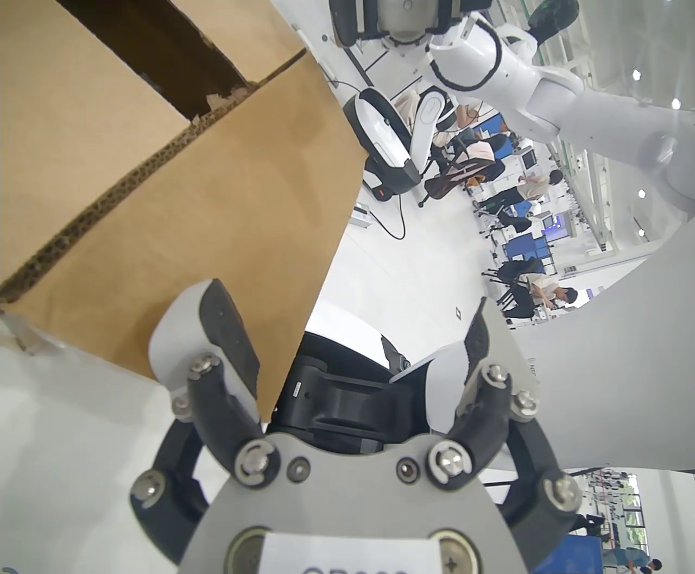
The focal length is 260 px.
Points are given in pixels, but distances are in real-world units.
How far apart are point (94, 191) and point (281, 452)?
11.1 centimetres

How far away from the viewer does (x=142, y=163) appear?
10.3 centimetres

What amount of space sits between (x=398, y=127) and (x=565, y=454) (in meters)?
1.96

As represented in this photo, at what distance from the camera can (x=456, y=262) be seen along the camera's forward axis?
10.113 feet

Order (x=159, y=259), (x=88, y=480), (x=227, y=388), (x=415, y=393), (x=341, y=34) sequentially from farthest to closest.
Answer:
1. (x=415, y=393)
2. (x=341, y=34)
3. (x=88, y=480)
4. (x=159, y=259)
5. (x=227, y=388)

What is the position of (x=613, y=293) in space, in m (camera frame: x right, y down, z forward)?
(0.335, 0.009, 0.316)

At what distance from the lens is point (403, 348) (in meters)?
1.74

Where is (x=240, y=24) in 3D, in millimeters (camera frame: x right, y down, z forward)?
(-78, -180, 165)

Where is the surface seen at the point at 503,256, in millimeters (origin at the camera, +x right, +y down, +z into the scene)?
(2630, -539, 4528)

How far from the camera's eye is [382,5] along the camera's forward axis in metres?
0.22

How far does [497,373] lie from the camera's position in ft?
0.27

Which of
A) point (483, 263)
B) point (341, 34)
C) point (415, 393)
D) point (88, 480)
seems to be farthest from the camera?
point (483, 263)

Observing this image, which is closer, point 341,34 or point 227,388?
point 227,388

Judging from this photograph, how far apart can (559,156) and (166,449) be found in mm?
5831

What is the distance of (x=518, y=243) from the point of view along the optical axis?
446.4 centimetres

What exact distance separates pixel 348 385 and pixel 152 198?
0.83 m

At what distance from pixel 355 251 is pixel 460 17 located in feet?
4.67

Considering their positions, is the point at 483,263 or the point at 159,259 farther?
the point at 483,263

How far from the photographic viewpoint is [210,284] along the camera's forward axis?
10.5cm

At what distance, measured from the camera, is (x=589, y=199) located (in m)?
4.23

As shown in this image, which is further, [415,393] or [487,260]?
[487,260]

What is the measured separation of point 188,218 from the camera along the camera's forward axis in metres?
0.12

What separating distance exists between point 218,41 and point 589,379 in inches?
19.16
